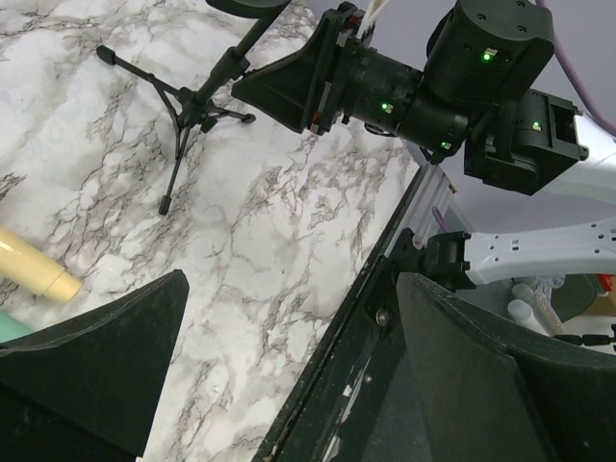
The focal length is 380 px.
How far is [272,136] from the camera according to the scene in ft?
1.82

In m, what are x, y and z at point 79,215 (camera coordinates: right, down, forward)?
(-0.231, -0.021, 0.374)

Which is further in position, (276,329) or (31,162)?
(276,329)

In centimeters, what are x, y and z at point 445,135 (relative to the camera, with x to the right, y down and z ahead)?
(11.1, -8.3, 30.9)

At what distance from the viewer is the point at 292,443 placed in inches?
18.30

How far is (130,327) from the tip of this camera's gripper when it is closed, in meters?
0.06

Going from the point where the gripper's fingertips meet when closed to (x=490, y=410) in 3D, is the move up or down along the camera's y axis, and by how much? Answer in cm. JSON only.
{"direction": "down", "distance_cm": 1.7}

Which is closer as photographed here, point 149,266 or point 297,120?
point 297,120

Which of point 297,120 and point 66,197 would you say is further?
point 66,197

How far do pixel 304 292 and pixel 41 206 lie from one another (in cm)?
32.1

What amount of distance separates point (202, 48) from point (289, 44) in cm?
16.9

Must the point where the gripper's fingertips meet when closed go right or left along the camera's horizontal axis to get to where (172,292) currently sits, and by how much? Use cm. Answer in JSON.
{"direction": "left", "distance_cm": 4.3}

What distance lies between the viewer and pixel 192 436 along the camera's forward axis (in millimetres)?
395

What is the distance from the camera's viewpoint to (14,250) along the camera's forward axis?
31.2 cm

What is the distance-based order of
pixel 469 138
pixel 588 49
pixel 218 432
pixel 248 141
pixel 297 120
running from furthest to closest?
1. pixel 588 49
2. pixel 248 141
3. pixel 218 432
4. pixel 297 120
5. pixel 469 138

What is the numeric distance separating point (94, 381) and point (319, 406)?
464mm

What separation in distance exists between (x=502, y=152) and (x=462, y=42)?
0.10 meters

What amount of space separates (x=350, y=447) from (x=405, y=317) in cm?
46.0

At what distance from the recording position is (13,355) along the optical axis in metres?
0.07

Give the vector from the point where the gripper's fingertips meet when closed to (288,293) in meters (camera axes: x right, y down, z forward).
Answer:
(-0.024, 0.059, 0.362)

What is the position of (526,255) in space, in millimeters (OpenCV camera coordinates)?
(274, 25, 476)

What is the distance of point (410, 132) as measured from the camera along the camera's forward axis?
318 millimetres

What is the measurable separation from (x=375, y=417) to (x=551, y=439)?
552 millimetres

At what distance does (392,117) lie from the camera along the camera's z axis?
315mm

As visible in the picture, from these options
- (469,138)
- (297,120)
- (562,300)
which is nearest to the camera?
(469,138)

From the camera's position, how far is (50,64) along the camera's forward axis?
38.8 centimetres

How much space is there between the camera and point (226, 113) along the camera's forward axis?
50.7 cm
